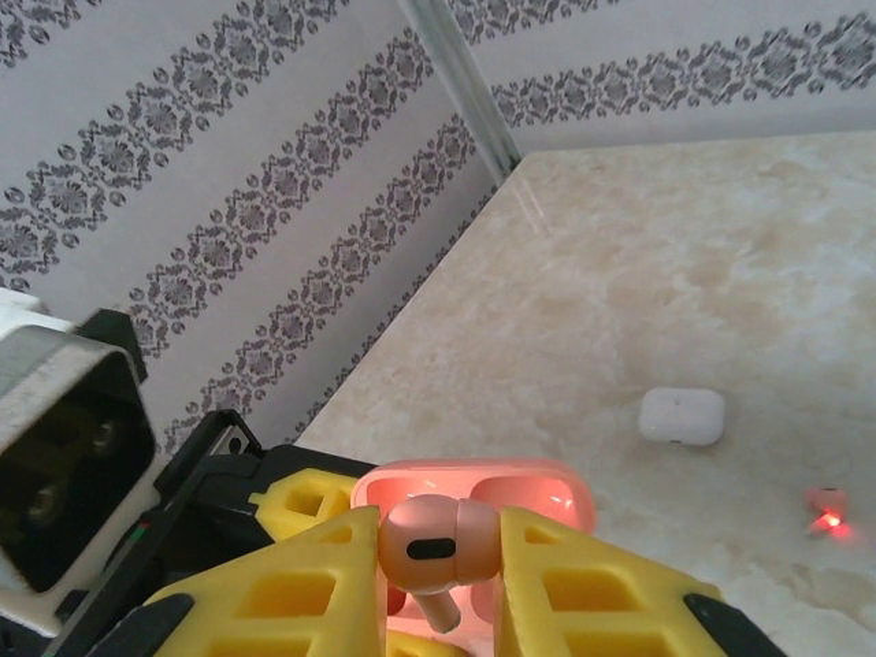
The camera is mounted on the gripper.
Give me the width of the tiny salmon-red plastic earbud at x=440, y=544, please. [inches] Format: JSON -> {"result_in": 0.7}
